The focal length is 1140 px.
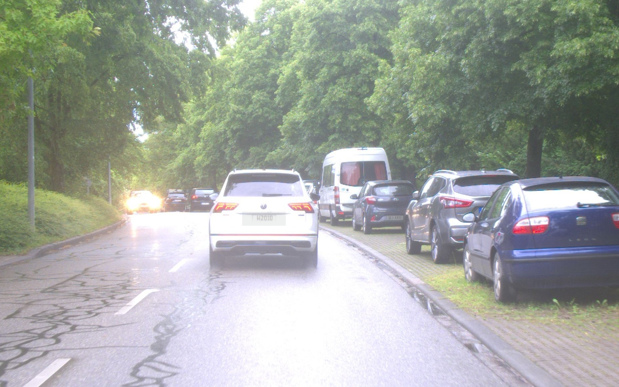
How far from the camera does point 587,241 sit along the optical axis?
486 inches

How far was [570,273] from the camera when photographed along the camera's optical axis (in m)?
12.3

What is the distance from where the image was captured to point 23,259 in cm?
2222

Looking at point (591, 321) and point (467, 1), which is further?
point (467, 1)

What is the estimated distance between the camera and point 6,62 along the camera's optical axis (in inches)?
858

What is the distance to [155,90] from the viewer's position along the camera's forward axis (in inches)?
1636

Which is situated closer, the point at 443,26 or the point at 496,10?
the point at 496,10

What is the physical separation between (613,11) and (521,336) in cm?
1635

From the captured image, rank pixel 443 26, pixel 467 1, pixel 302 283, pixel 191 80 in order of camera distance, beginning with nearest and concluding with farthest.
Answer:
pixel 302 283 → pixel 467 1 → pixel 443 26 → pixel 191 80

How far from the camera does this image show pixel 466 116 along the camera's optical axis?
28154mm

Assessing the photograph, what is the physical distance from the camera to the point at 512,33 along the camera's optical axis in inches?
1029

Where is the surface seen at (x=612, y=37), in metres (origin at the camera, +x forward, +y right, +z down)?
(23.98, 6.39, -3.27)

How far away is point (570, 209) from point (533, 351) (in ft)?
9.93

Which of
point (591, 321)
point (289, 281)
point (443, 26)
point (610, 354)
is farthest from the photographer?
point (443, 26)

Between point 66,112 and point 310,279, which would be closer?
point 310,279

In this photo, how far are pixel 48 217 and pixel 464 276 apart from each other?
1509 centimetres

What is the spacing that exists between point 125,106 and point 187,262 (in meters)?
28.3

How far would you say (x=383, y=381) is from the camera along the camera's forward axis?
27.6 feet

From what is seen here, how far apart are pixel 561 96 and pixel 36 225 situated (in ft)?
39.7

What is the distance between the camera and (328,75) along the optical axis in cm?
6100

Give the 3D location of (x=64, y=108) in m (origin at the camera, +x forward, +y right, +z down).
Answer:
(42.09, -9.06, -3.12)

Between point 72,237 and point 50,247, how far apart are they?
343cm

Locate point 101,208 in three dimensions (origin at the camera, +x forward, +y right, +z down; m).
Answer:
(37.19, -6.79, 0.48)
